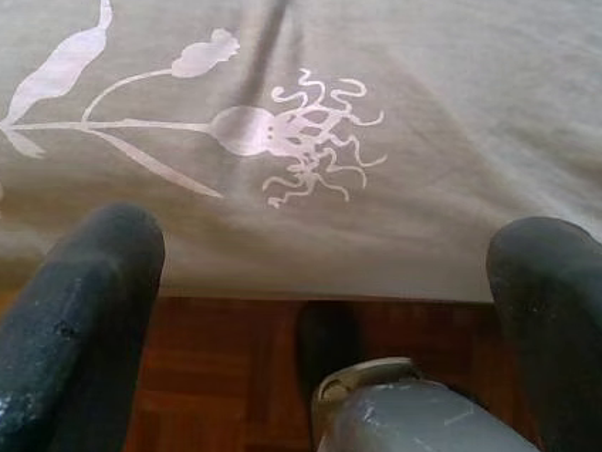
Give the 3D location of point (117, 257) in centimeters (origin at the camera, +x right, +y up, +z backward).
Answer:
(-2.6, -0.4, -7.9)

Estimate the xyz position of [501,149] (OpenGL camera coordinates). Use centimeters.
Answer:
(8.3, 3.2, -23.6)

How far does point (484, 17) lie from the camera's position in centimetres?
23.8

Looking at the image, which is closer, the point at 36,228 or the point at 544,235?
the point at 544,235

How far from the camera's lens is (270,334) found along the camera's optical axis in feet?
2.27

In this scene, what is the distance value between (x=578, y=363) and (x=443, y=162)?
170 millimetres

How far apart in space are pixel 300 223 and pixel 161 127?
0.242ft

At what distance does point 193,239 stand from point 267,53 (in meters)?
0.09

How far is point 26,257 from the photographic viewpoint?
269 millimetres

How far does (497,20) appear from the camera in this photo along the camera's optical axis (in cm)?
23.7

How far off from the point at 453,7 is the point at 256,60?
0.09 m

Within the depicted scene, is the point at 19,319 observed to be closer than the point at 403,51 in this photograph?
Yes

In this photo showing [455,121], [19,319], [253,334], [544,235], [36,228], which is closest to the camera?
[19,319]

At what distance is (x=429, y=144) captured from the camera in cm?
23.7

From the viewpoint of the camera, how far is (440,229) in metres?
0.24

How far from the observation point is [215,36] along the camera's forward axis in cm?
24.6

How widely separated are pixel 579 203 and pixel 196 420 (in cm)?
57.2

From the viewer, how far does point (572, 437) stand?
7.8cm

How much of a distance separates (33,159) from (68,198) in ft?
0.07

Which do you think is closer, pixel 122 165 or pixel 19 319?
pixel 19 319

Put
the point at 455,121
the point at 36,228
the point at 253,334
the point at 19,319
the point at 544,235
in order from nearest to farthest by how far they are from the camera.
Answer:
the point at 19,319, the point at 544,235, the point at 455,121, the point at 36,228, the point at 253,334

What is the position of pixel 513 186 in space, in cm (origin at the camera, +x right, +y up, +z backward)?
(8.7, 1.6, -23.6)

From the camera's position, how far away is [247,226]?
0.25 metres
